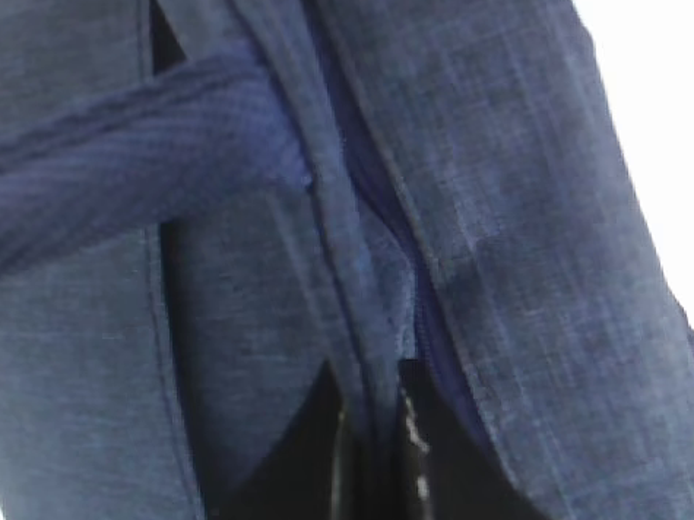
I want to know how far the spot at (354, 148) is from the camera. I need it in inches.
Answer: About 4.9 inches
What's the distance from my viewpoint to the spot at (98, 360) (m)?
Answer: About 0.143 metres
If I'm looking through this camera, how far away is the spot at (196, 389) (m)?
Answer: About 0.136 metres
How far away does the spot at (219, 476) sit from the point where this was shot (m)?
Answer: About 0.136 metres
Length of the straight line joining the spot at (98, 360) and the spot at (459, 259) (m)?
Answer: About 0.073 metres
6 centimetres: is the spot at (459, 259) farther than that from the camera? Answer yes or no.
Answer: Yes
